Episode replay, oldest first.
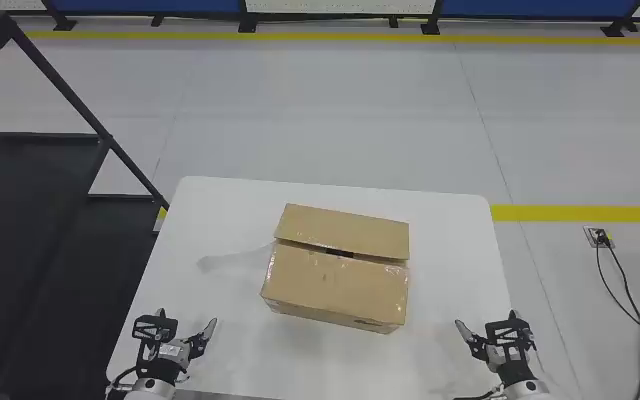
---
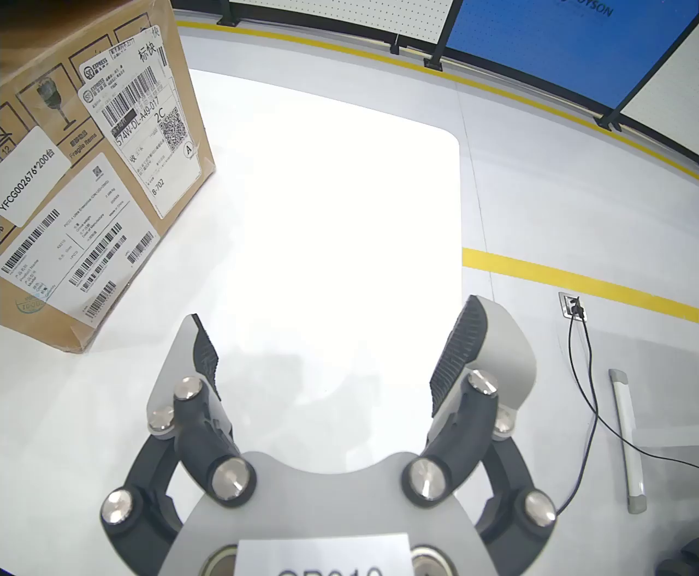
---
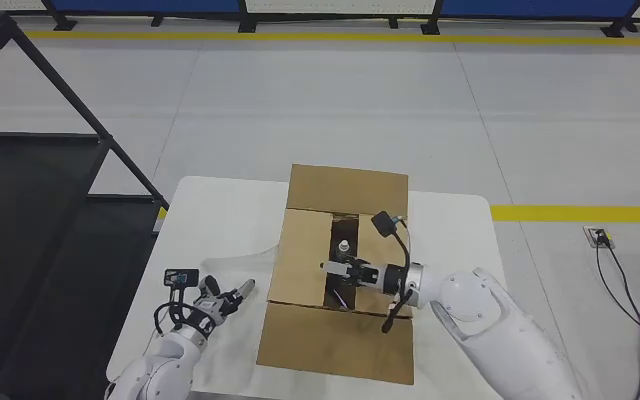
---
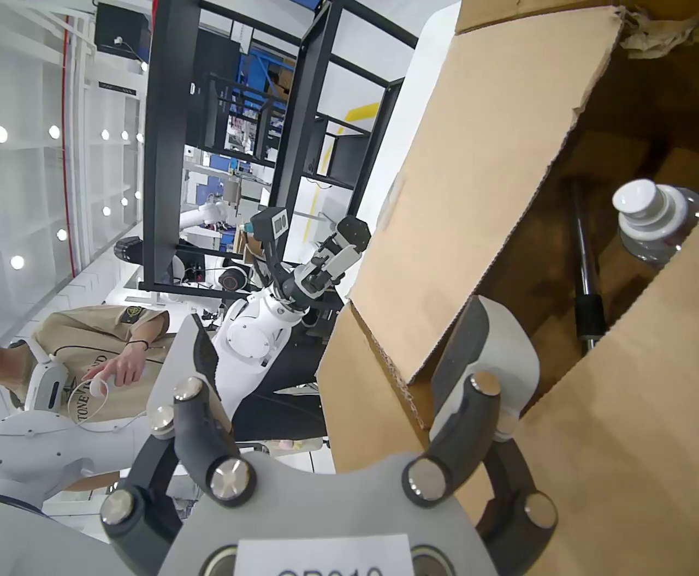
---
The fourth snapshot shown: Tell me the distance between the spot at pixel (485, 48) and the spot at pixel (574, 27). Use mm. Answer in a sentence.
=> I'd say 58 millimetres.
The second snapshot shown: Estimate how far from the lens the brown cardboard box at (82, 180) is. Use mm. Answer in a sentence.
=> The brown cardboard box at (82, 180) sits about 164 millimetres away.
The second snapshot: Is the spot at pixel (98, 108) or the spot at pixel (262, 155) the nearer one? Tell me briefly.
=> Should be the spot at pixel (98, 108).
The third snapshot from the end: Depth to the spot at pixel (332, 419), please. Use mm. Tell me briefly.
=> Somewhere near 205 millimetres.
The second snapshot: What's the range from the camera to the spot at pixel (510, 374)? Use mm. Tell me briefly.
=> Roughly 77 millimetres from the viewpoint.
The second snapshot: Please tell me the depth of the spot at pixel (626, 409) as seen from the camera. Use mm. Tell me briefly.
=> 843 millimetres from the camera.
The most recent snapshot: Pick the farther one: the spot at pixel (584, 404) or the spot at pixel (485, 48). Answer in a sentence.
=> I think the spot at pixel (485, 48).
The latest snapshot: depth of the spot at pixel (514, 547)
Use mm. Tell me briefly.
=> Looks like 56 millimetres.
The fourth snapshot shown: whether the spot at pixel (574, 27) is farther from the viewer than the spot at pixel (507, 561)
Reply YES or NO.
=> YES.
